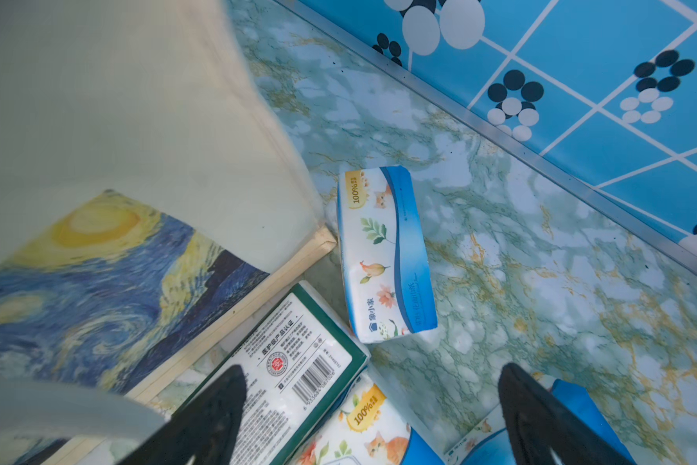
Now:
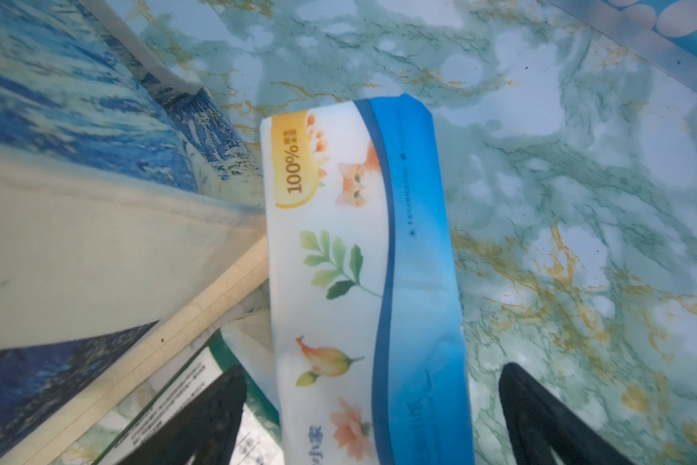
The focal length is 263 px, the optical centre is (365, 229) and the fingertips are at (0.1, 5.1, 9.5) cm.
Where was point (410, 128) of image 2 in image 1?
[403, 179]
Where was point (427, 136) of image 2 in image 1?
[409, 182]
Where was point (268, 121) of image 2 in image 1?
[344, 174]
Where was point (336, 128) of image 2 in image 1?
[373, 177]
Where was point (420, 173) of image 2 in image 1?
[408, 196]
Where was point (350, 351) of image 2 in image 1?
[384, 264]
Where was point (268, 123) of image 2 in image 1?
[343, 175]
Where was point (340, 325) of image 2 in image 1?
[379, 255]
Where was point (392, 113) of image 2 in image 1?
[395, 172]
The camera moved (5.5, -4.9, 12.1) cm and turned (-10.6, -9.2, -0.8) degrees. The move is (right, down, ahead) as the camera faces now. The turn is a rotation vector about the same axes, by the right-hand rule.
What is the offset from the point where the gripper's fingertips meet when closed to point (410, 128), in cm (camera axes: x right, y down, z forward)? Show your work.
Same point in image 1: (403, 179)
Lens distortion: small
Without the rotation = (403, 179) rotated by (10.6, 9.2, 0.8) degrees = (452, 124)
Disparity in x = 452 - 410 = 42 px
Pixels from centre = 452 - 365 = 87 px
Depth = (focal length * move right - pixels from centre * move ahead) / disparity = (263 * 5.5 - 87 * 12.1) / 42 = (1446.5 - 1052.7) / 42 = 393.8 / 42 = 9.4 cm
Right of the camera ≈ 1.6 cm
Down from the camera ≈ -3.4 cm
Offset = (right, down, depth) - fingertips = (1.6, -3.4, 9.4) - (0.1, 5.1, 9.5) = (1.5, -8.5, -0.1) cm
Would closing now pinch that exact spot? no
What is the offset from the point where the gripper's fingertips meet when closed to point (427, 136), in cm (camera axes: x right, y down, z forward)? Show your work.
Same point in image 1: (409, 182)
Lens distortion: small
Without the rotation = (409, 182) rotated by (10.6, 9.2, 0.8) degrees = (459, 127)
Disparity in x = 459 - 427 = 32 px
Pixels from centre = 459 - 365 = 94 px
Depth = (focal length * move right - pixels from centre * move ahead) / disparity = (263 * 5.5 - 94 * 12.1) / 32 = (1446.5 - 1137.4) / 32 = 309.1 / 32 = 9.7 cm
Right of the camera ≈ 2.3 cm
Down from the camera ≈ -3.2 cm
Offset = (right, down, depth) - fingertips = (2.3, -3.2, 9.7) - (0.1, 5.1, 9.5) = (2.2, -8.3, 0.2) cm
Would closing now pinch that exact spot? no
